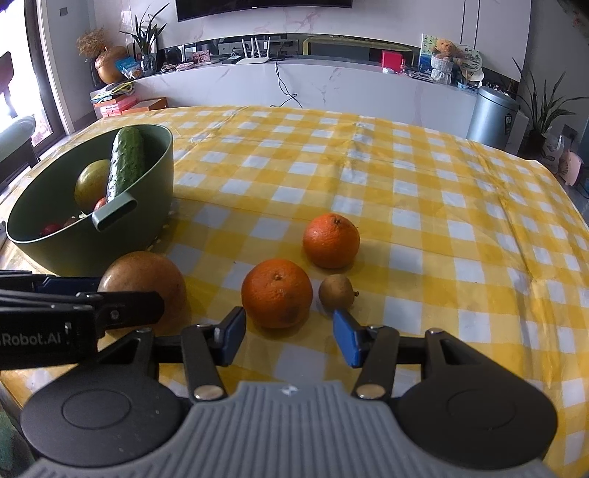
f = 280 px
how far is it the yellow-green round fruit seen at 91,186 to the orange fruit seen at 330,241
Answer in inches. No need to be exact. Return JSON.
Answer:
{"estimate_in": 10}
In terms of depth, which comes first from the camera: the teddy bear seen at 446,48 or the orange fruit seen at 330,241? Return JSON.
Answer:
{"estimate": "orange fruit"}
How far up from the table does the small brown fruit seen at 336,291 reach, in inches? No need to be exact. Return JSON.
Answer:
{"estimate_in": 1}
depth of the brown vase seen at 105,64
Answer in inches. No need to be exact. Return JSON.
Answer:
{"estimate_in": 58}
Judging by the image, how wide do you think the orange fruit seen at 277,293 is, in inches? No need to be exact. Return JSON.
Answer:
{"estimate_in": 2}
